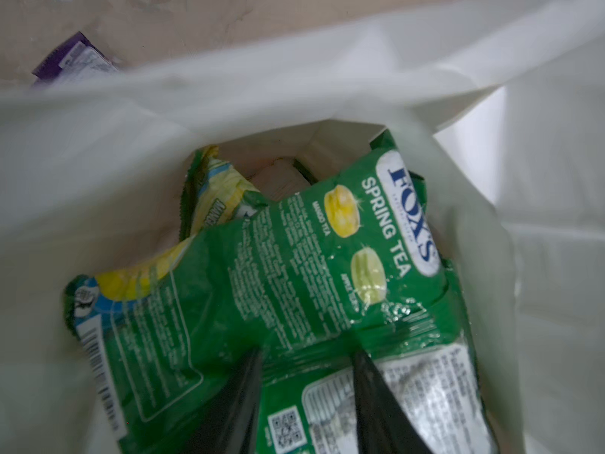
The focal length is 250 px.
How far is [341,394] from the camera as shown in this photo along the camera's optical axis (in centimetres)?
10.1

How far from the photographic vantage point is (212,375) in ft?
0.308

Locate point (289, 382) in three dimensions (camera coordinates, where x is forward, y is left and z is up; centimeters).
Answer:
(10.1, 0.5, -5.7)

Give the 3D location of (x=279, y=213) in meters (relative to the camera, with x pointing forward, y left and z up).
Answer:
(0.094, 0.009, 0.005)

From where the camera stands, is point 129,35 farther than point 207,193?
Yes

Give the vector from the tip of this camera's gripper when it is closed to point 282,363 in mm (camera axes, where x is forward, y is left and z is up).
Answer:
(3, 8, -1)

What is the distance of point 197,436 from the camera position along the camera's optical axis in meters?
0.062

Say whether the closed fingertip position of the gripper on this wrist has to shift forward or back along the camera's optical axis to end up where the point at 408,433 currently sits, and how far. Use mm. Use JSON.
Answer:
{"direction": "back", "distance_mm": 35}

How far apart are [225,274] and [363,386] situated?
0.191 feet

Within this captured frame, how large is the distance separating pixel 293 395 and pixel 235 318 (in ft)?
0.125

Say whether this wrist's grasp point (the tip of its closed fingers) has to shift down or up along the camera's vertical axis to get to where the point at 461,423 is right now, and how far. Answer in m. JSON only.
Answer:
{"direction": "down", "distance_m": 0.020}

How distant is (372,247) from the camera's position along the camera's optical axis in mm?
89

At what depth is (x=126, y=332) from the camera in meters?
0.097

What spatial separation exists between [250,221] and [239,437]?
0.202 ft

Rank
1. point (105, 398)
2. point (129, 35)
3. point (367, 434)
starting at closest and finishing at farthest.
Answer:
point (367, 434), point (105, 398), point (129, 35)

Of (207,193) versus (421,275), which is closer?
(421,275)

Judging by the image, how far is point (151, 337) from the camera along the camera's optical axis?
96 mm

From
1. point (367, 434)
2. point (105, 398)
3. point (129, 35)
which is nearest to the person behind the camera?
point (367, 434)

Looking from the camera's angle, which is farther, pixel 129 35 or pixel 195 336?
pixel 129 35

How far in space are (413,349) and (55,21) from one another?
388mm

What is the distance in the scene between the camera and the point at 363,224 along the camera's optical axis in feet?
0.293

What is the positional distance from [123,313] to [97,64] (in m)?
0.248

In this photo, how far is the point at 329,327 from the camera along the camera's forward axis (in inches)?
3.64

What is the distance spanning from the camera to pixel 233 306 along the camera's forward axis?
0.306 ft

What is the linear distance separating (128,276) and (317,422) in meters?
0.092

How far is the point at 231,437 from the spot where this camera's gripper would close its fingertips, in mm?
36

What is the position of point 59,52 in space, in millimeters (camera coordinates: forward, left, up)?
(224, 217, 146)
